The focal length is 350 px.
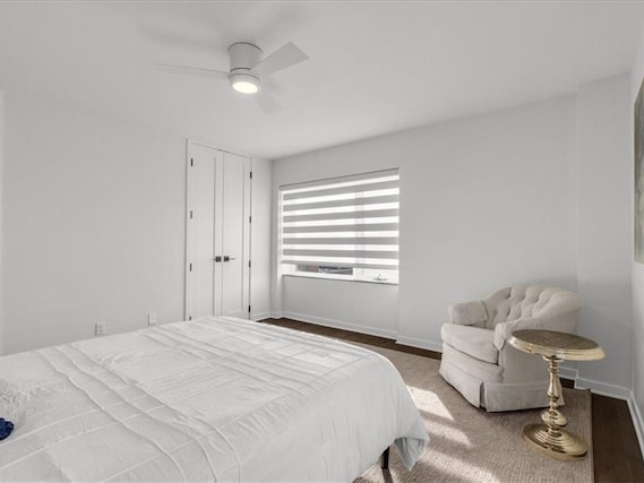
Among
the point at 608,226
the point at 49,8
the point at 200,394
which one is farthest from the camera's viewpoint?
the point at 608,226

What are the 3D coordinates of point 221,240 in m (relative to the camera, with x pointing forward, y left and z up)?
(4.99, 1.44, 0.02)

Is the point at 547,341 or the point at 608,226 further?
the point at 608,226

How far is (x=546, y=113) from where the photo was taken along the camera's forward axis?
3.31 m

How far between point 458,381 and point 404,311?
1.50 m

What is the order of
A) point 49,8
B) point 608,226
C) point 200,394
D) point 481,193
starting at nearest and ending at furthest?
point 200,394 → point 49,8 → point 608,226 → point 481,193

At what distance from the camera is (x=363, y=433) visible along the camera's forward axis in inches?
58.9

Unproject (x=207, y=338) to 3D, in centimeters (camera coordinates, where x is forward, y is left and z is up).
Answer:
(213, 70, -59)

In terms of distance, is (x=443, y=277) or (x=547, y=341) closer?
(x=547, y=341)

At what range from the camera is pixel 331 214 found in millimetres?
5132

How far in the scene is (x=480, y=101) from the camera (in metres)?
3.35

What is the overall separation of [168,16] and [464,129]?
303cm

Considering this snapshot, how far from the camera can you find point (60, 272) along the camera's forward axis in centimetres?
350

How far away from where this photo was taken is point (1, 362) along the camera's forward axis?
68.0 inches

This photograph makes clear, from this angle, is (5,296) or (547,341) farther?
(5,296)

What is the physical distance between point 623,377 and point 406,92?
9.83 ft

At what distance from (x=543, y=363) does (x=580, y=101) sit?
89.5 inches

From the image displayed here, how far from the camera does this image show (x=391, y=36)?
231cm

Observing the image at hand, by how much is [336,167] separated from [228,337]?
3.37 meters

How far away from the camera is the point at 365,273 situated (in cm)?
497

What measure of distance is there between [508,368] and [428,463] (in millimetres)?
980

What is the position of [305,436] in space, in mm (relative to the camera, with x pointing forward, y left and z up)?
(1241, 60, -694)

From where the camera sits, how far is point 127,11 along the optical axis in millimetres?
2098
